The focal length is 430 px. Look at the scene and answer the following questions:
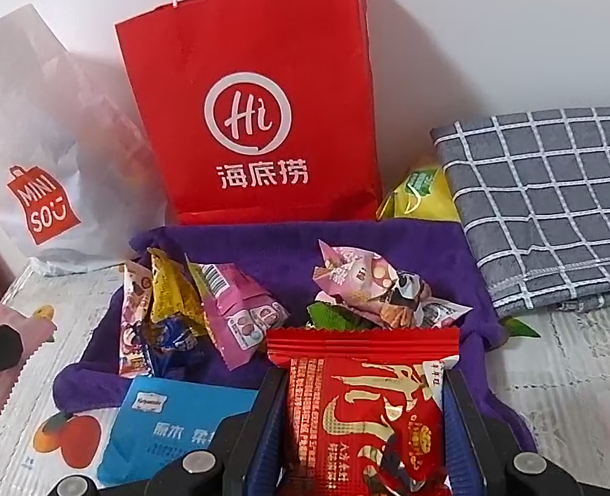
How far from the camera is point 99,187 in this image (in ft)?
1.42

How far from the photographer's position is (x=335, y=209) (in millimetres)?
441

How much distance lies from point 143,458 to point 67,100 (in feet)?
1.16

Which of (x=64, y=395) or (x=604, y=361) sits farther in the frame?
(x=64, y=395)

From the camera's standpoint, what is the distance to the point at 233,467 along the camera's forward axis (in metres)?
0.07

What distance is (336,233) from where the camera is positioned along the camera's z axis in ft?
1.42

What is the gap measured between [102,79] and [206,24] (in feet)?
0.80

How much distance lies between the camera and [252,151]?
0.41m

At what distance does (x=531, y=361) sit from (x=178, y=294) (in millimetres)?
307

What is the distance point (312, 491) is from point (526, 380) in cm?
26.5

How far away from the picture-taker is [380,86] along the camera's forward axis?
471 millimetres

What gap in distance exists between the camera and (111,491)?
0.237 ft

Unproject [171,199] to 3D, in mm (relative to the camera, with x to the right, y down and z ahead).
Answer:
(-150, -55, 467)

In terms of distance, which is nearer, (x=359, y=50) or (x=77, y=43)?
(x=359, y=50)

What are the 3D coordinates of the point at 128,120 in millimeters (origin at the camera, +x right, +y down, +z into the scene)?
(-217, -154, 480)

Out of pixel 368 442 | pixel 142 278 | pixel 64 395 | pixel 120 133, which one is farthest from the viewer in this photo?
pixel 120 133

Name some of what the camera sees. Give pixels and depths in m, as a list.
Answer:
- blue tissue pack (167, 426): 0.249 m
- folded grey checked cloth (581, 194): 0.383 m
- yellow packet (420, 194): 0.430 m
- red snack packet (367, 454): 0.093 m

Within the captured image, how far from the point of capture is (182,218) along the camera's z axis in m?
0.48
